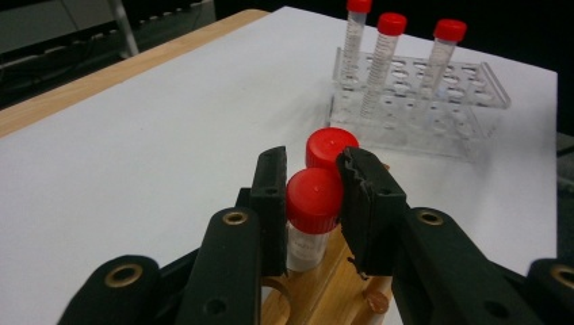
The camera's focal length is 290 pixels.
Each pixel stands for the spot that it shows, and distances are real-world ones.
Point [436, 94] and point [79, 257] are 12.8in apart.
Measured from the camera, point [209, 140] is 12.5in away.
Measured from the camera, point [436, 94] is 10.5in away.
